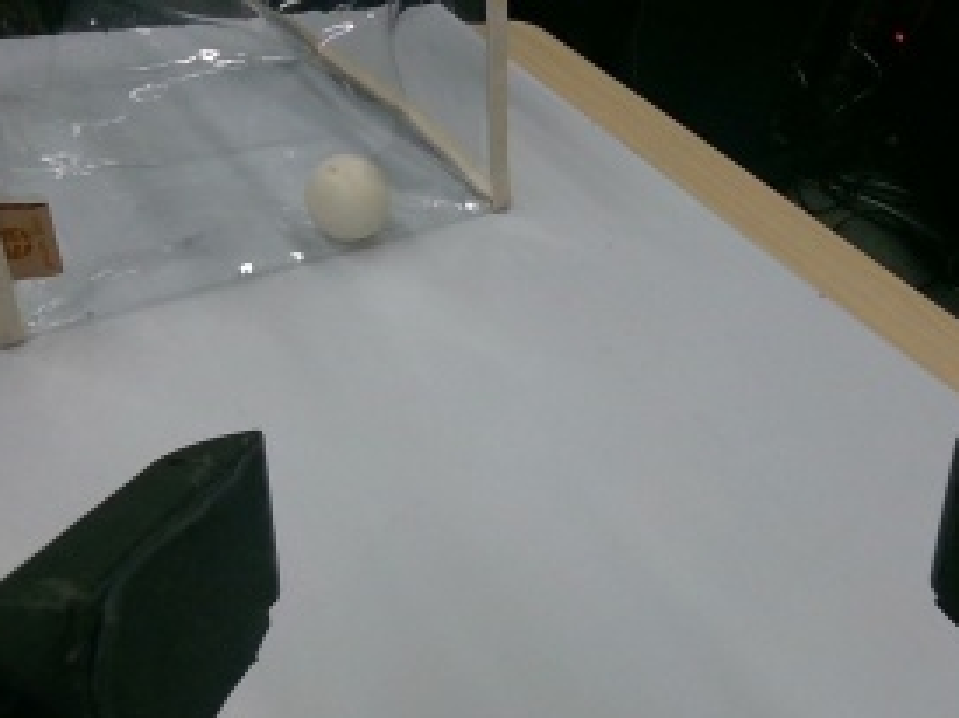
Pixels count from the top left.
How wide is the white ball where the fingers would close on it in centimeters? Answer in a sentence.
The width of the white ball is 3.9 cm.
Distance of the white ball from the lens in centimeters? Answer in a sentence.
The distance between the lens and the white ball is 36.0 cm.
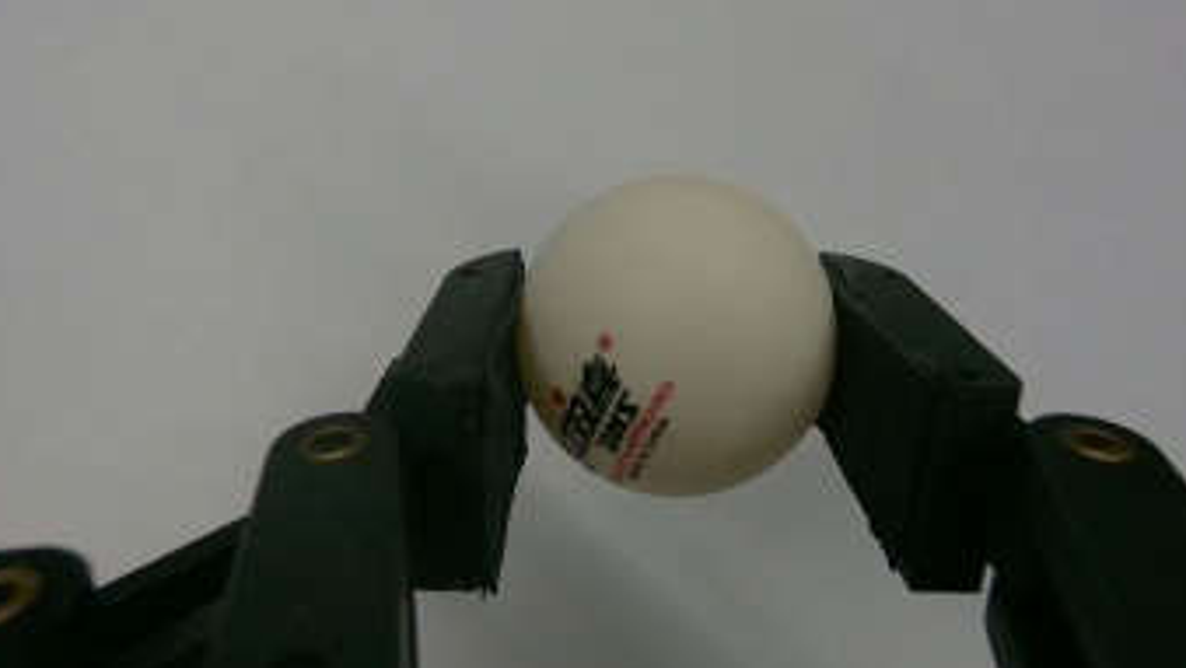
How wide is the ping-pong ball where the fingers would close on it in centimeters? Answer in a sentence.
The width of the ping-pong ball is 3.4 cm.
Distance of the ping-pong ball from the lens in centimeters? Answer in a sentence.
The distance between the lens and the ping-pong ball is 7.3 cm.
